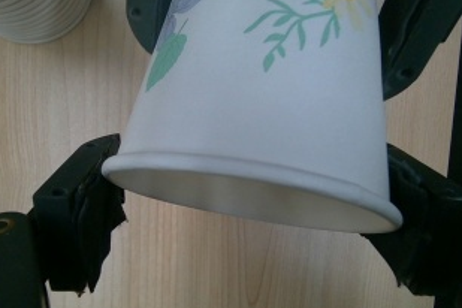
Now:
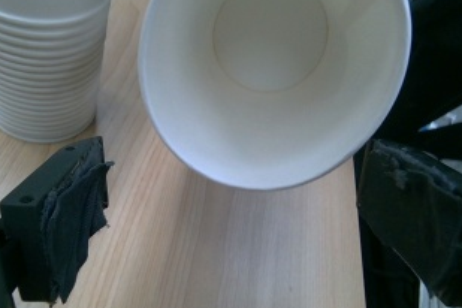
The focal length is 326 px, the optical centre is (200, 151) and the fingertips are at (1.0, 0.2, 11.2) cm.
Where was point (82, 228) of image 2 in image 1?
[106, 221]
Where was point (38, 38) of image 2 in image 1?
out of view
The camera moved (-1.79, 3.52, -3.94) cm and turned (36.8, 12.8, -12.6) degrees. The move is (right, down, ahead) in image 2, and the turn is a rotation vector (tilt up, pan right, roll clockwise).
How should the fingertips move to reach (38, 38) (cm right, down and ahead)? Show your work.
Match in image 1: out of view, so can't triangulate
Estimated depth ≈ 14.7 cm
Right of the camera = (x − centre x) × depth ÷ focal length = (38 − 200) × 14.7 ÷ 326 = -7.3 cm
Down from the camera = (y − centre y) × depth ÷ focal length = (38 − 151) × 14.7 ÷ 326 = -5.1 cm
From the fingertips = (right, down, depth) − fingertips = (-7.3, -5.1, 14.7) − (1.0, 0.2, 11.2) = (-8.3, -5.3, 3.5) cm
If I closed now, would that point be between the fingertips? no
